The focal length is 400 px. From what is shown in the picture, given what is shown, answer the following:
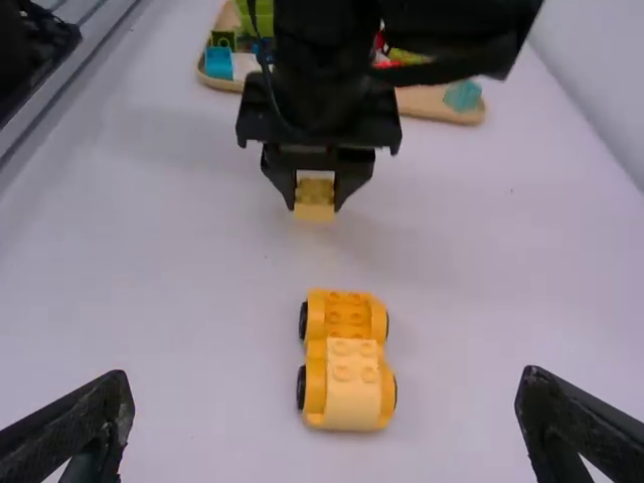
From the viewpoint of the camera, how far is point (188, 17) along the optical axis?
58.6cm

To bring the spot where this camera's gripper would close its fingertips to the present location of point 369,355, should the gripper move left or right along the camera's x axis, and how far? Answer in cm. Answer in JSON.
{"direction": "right", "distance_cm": 2.7}

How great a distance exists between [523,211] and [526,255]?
0.206 ft

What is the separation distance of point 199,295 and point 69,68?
308mm

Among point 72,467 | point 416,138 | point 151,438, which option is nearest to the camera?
point 72,467

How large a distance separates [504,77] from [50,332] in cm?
30.7

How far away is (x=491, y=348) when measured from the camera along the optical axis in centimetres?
30.3

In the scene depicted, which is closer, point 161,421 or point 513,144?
point 161,421

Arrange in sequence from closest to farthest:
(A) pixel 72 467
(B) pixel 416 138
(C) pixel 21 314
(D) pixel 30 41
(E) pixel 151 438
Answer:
(A) pixel 72 467 → (E) pixel 151 438 → (C) pixel 21 314 → (D) pixel 30 41 → (B) pixel 416 138

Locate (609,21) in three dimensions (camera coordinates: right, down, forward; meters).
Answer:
(0.423, -0.332, 0.579)

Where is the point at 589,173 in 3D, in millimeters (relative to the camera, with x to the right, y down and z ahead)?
(327, -89, 481)

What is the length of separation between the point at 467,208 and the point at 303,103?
0.24 metres

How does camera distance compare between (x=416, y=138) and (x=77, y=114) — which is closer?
(x=77, y=114)

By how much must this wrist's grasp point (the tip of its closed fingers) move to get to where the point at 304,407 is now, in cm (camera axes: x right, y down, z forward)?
(-1.2, 6.1, 13.9)

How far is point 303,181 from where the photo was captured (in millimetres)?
304

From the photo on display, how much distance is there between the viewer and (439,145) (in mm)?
469

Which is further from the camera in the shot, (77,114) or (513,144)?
(513,144)

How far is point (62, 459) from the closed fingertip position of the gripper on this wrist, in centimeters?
5.4

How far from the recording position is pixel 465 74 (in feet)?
0.59

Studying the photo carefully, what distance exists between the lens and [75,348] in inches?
10.03

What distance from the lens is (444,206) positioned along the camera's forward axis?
0.40m

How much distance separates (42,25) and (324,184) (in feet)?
1.12

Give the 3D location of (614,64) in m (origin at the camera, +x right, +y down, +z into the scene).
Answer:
(0.418, -0.260, 0.561)

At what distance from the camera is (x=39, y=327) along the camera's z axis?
0.852 ft

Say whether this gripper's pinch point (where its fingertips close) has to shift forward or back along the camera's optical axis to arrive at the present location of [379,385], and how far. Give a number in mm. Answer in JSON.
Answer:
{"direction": "forward", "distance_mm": 136}

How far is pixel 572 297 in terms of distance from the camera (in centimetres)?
34.9

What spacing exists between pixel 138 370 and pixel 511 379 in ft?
0.86
